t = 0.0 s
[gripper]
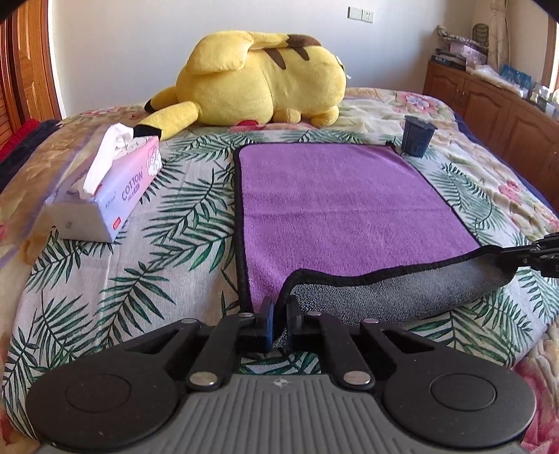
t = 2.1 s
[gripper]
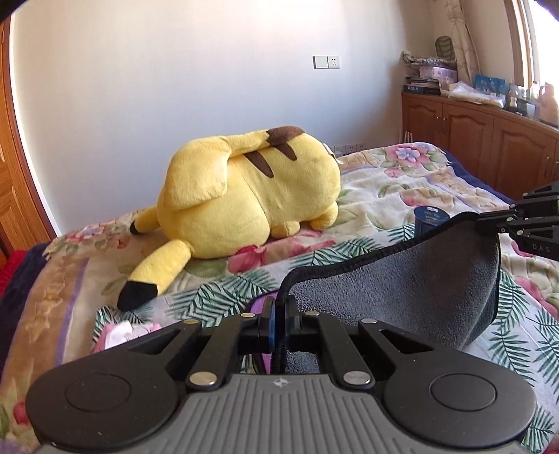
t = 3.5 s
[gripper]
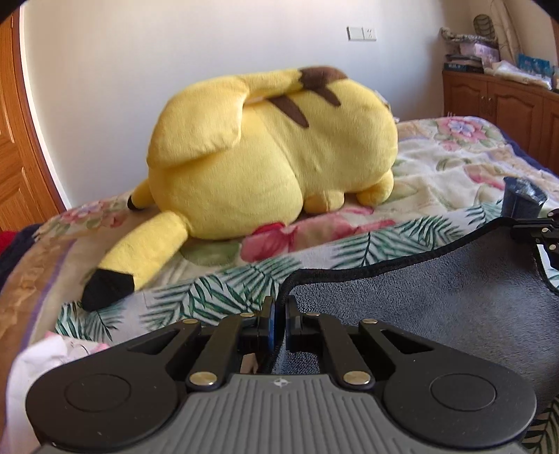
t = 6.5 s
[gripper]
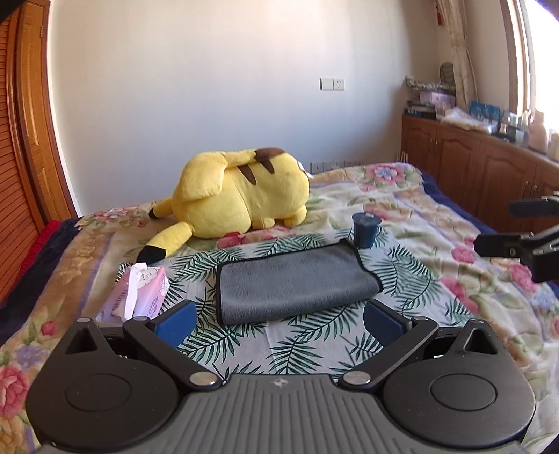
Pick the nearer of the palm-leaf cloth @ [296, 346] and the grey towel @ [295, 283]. The palm-leaf cloth.
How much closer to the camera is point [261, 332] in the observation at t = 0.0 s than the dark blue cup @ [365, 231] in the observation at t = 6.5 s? 0.457 m.
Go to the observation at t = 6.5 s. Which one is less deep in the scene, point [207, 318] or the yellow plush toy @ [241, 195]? Point [207, 318].
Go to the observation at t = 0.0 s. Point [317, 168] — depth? Around 0.337 m.
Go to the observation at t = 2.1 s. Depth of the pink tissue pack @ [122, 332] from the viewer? Around 0.232 m.
